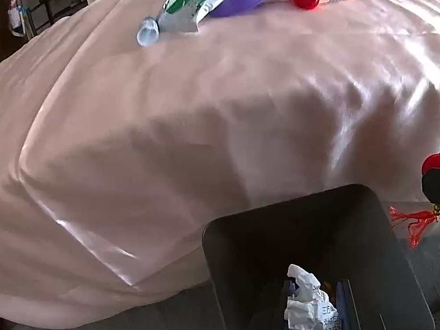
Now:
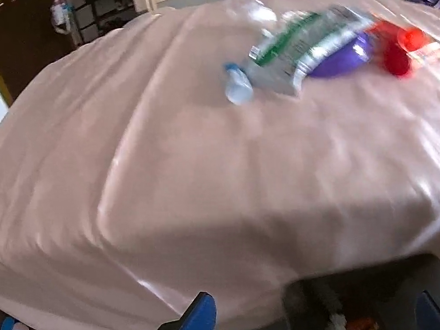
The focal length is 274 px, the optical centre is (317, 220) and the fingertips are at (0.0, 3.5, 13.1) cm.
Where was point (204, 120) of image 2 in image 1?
[116, 63]
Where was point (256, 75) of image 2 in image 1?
[165, 21]
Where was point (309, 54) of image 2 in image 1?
out of view
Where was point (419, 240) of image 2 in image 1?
[334, 159]
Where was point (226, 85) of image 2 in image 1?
[138, 32]
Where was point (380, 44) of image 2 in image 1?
out of view
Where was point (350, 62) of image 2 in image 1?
[255, 0]
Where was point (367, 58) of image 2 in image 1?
out of view
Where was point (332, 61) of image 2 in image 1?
[235, 0]
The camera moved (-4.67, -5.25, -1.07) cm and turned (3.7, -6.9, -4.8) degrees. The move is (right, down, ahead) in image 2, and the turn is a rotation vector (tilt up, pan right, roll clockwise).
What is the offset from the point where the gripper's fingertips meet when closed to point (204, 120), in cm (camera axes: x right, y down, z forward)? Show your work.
Match in image 1: (116, 63)
Lens distortion: too large to triangulate
Depth ≈ 18.4 cm
Right of the camera ≈ -8.5 cm
Down from the camera ≈ -7.5 cm
Offset = (right, down, depth) − fingertips = (-8.5, -7.5, 18.4) − (0.0, 3.5, 13.1) = (-8.5, -11.0, 5.3) cm
Would the fingertips close on that exact spot? no
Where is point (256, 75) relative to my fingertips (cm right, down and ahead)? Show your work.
Match in image 1: (165, 21)
Lens distortion: too large to triangulate
Depth ≈ 20.4 cm
Right of the camera ≈ -5.1 cm
Down from the camera ≈ -12.3 cm
Offset = (right, down, depth) − fingertips = (-5.1, -12.3, 20.4) − (0.0, 3.5, 13.1) = (-5.1, -15.8, 7.3) cm
Would the fingertips close on that exact spot? no
